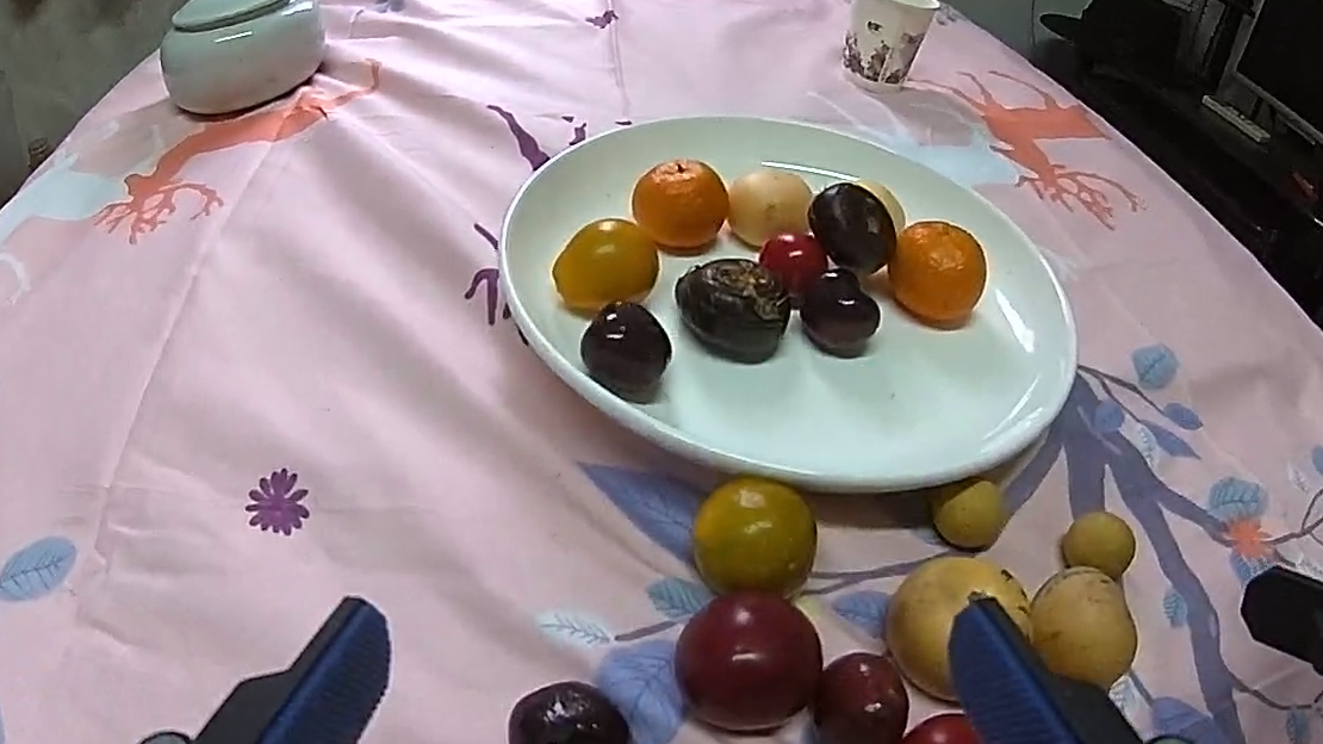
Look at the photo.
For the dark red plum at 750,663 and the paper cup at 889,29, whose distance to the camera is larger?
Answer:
the paper cup
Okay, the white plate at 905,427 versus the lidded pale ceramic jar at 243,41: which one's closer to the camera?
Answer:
the white plate
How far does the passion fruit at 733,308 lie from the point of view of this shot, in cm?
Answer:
about 28.1 cm
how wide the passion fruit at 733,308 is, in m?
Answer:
about 0.046 m
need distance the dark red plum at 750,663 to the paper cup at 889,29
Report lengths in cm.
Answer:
about 49.4 cm
